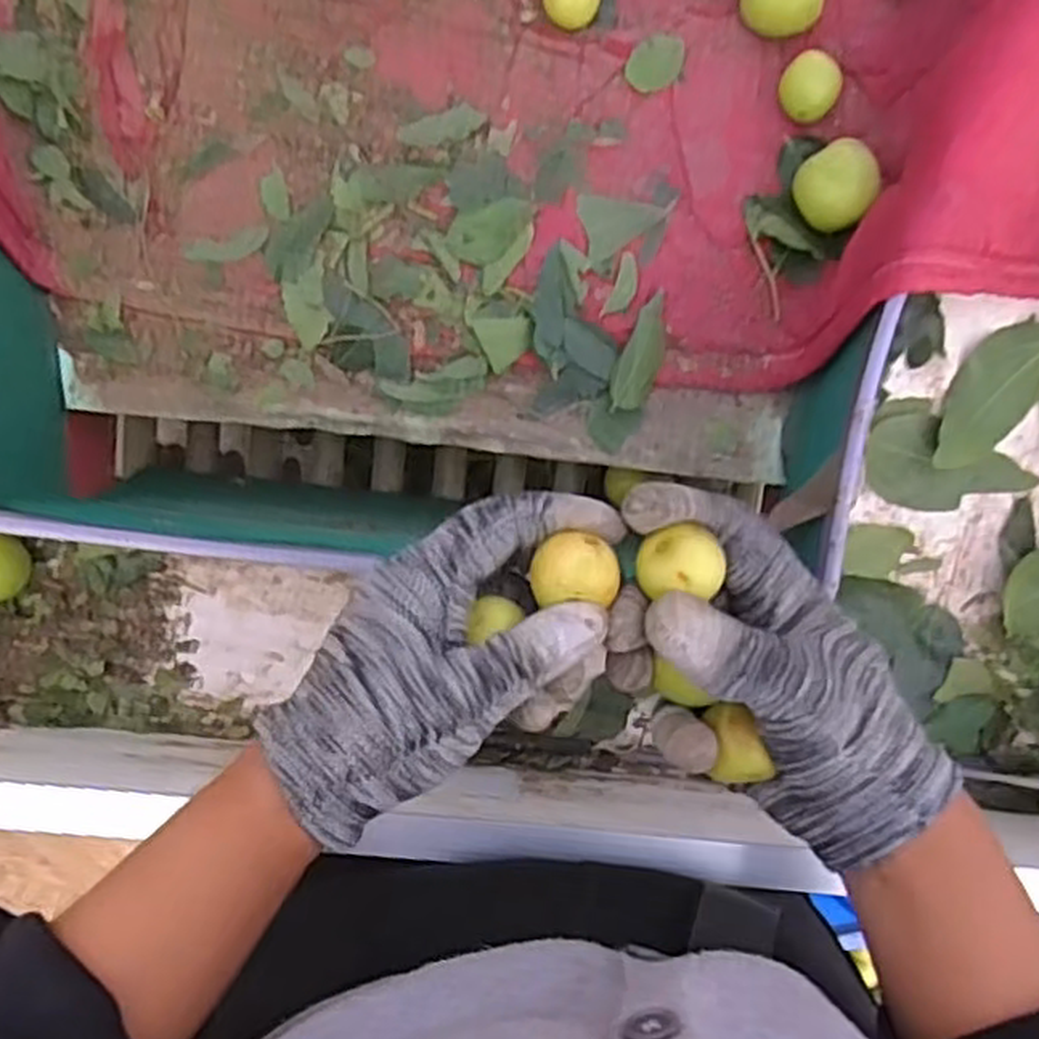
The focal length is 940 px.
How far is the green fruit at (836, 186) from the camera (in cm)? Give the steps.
Edge pixels: (836, 138), (836, 234)
Actual size ≈ 4.7 cm
Apparent size = 234 − 138 = 96 px
Distance = focal length × actual size ÷ apparent size = 940 × 4.7 ÷ 96 = 46.0 cm
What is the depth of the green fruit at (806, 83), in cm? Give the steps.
Edge pixels: (810, 49), (810, 125)
Actual size ≈ 3.7 cm
Apparent size = 125 − 49 = 76 px
Distance = focal length × actual size ÷ apparent size = 940 × 3.7 ÷ 76 = 45.8 cm
